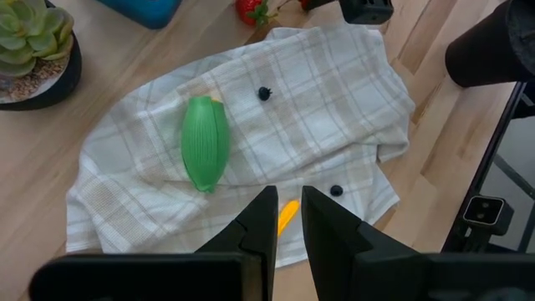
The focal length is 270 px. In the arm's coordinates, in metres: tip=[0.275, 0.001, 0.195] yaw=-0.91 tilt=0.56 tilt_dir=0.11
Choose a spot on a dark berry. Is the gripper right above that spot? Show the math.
Dark berry: pixel (264, 92)
Spot straight below the gripper: (223, 191)
Gap right in the picture ≈ 0.041 m
Gap up in the picture ≈ 0.109 m
Picture right, in the arm's axes = (cos(yaw), sin(yaw)) = (cos(-0.91), sin(-0.91)) = (0.614, -0.790)
Picture up, in the arm's axes = (-sin(yaw), cos(yaw)) = (0.790, 0.614)
Move = gap right × picture right + gap up × picture up = 0.041 × (0.614, -0.790) + 0.109 × (0.790, 0.614) = (0.111, 0.035) m
Goal = tip + move = (0.275, 0.001) + (0.111, 0.035) = (0.386, 0.036) m
Length of the move = √(0.111² + 0.035²) = 0.116 m
Lined up (within 0.02 m)? 0.116 ≥ 0.02, so no
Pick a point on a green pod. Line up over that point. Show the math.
Green pod: pixel (205, 146)
Spot straight below the gripper: (223, 191)
Gap right in the picture ≈ -0.024 m
Gap up in the picture ≈ 0.040 m
Picture right, in the arm's axes = (cos(yaw), sin(yaw)) = (cos(-0.91), sin(-0.91)) = (0.614, -0.790)
Picture up, in the arm's axes = (-sin(yaw), cos(yaw)) = (0.790, 0.614)
Move = gap right × picture right + gap up × picture up = -0.024 × (0.614, -0.790) + 0.040 × (0.790, 0.614) = (0.017, 0.044) m
Goal = tip + move = (0.275, 0.001) + (0.017, 0.044) = (0.292, 0.045) m
Length of the move = √(0.017² + 0.044²) = 0.047 m
Already lined up (within 0.02 m)? 0.047 ≥ 0.02, so no
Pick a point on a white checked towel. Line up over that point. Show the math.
White checked towel: pixel (313, 136)
Spot straight below the gripper: (223, 191)
Gap right in the picture ≈ 0.107 m
Gap up in the picture ≈ 0.064 m
Picture right, in the arm's axes = (cos(yaw), sin(yaw)) = (cos(-0.91), sin(-0.91)) = (0.614, -0.790)
Picture up, in the arm's axes = (-sin(yaw), cos(yaw)) = (0.790, 0.614)
Move = gap right × picture right + gap up × picture up = 0.107 × (0.614, -0.790) + 0.064 × (0.790, 0.614) = (0.116, -0.045) m
Goal = tip + move = (0.275, 0.001) + (0.116, -0.045) = (0.391, -0.044) m
Length of the move = √(0.116² + (-0.045)²) = 0.124 m
Already lined up (within 0.02 m)? 0.124 ≥ 0.02, so no
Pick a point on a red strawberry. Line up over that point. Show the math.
Red strawberry: pixel (252, 19)
Spot straight below the gripper: (223, 191)
Gap right in the picture ≈ 0.031 m
Gap up in the picture ≈ 0.204 m
Picture right, in the arm's axes = (cos(yaw), sin(yaw)) = (cos(-0.91), sin(-0.91)) = (0.614, -0.790)
Picture up, in the arm's axes = (-sin(yaw), cos(yaw)) = (0.790, 0.614)
Move = gap right × picture right + gap up × picture up = 0.031 × (0.614, -0.790) + 0.204 × (0.790, 0.614) = (0.180, 0.101) m
Goal = tip + move = (0.275, 0.001) + (0.180, 0.101) = (0.455, 0.102) m
Length of the move = √(0.180² + 0.101²) = 0.206 m
Already lined up (within 0.02 m)? 0.206 ≥ 0.02, so no
